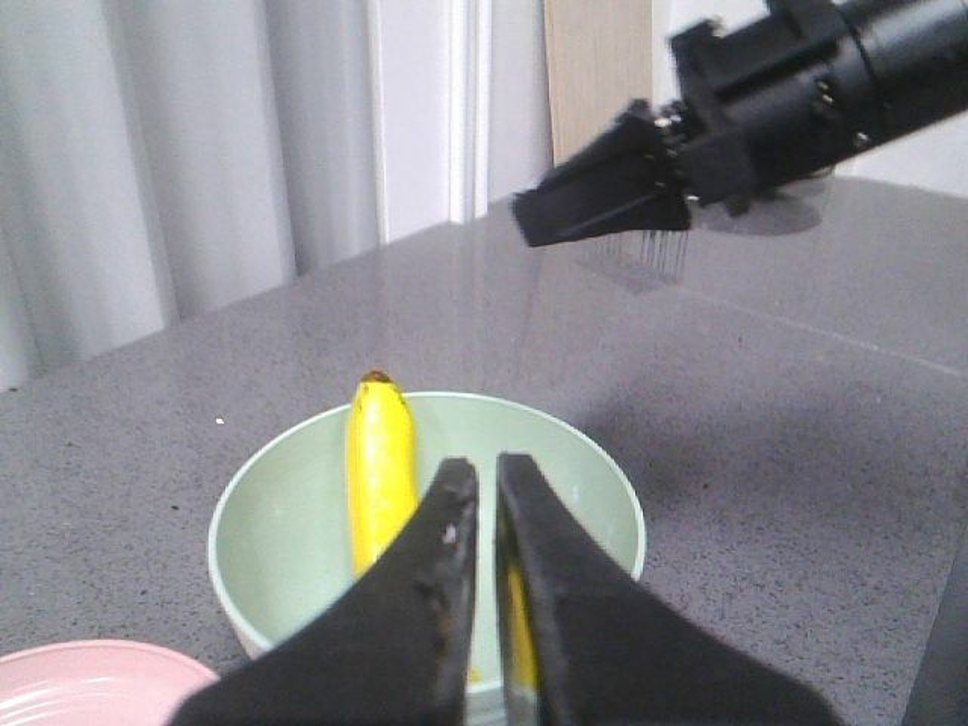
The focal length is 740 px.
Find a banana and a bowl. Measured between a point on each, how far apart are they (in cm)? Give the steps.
Banana: at (381, 439), depth ≈ 39.2 cm
Bowl: at (280, 560), depth ≈ 37.4 cm
Offset across the image ≈ 7.5 cm
Depth offset = 39.2 − 37.4 = 1.8 cm
Distance = √(offset across the image² + depth offset²) = √(7.5² + 1.8²) = 7.7 cm
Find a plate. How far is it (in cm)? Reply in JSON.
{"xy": [82, 681], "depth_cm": 35.0}
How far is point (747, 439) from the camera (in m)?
0.584
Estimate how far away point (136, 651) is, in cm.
35.0
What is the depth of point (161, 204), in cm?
66.5
